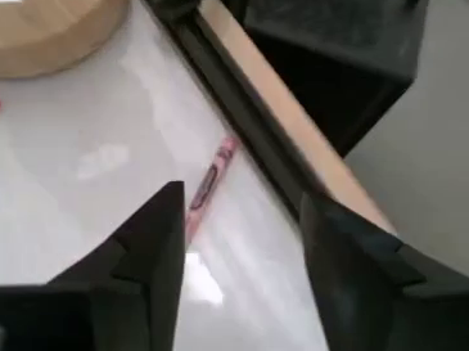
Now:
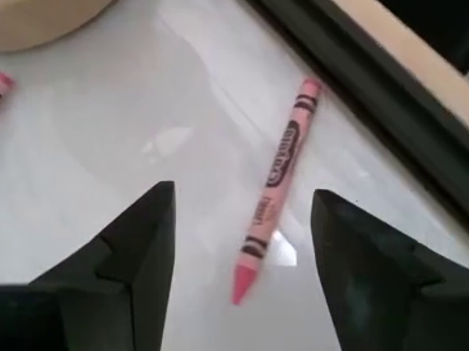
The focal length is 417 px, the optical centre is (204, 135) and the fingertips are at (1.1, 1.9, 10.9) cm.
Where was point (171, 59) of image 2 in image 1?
[130, 105]
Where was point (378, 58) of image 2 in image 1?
[277, 133]
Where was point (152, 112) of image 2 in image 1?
[108, 144]
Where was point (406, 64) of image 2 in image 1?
[296, 141]
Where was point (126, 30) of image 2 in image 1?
[98, 75]
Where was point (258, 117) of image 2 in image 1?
[187, 157]
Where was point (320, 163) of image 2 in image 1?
[231, 200]
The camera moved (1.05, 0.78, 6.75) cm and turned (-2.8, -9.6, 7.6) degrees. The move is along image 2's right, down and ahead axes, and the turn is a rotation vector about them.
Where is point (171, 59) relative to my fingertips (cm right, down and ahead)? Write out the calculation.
In image 1: (130, 105)
Lens distortion: small
With the camera's turn undone = (130, 105) rotated by (2.8, 9.6, -7.6) degrees = (196, 90)
Disparity in y = 90 − 59 = 31 px
Pixels from centre = 90 − 135 = -45 px
Depth = (focal length × move down − pixels from centre × move ahead) / disparity = (417 × 0.78 − (-45) × 6.75) / 31 = (325.26 − (-303.75)) / 31 = 629.01 / 31 = 20.3 cm
Right of the camera = (x − centre x) × depth / focal length = (171 − 204) × 20.3 / 417 = -1.6 cm
Down from the camera = (y − centre y) × depth / focal length = (59 − 135) × 20.3 / 417 = -3.7 cm
Offset = (right, down, depth) − fingertips = (-1.6, -3.7, 20.3) − (1.1, 1.9, 10.9) = (-2.7, -5.6, 9.4) cm
Between the fingers? no
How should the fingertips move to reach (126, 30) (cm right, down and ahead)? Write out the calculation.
In image 1: (98, 75)
Lens distortion: small
With the camera's turn undone = (98, 75) rotated by (2.8, 9.6, -7.6) degrees = (161, 66)
Disparity in y = 66 − 30 = 36 px
Pixels from centre = 66 − 135 = -69 px
Depth = (focal length × move down − pixels from centre × move ahead) / disparity = (417 × 0.78 − (-69) × 6.75) / 36 = (325.26 − (-465.75)) / 36 = 791.01 / 36 = 22.0 cm
Right of the camera = (x − centre x) × depth / focal length = (126 − 204) × 22.0 / 417 = -4.1 cm
Down from the camera = (y − centre y) × depth / focal length = (30 − 135) × 22.0 / 417 = -5.5 cm
Offset = (right, down, depth) − fingertips = (-4.1, -5.5, 22.0) − (1.1, 1.9, 10.9) = (-5.2, -7.4, 11.1) cm
Between the fingers? no
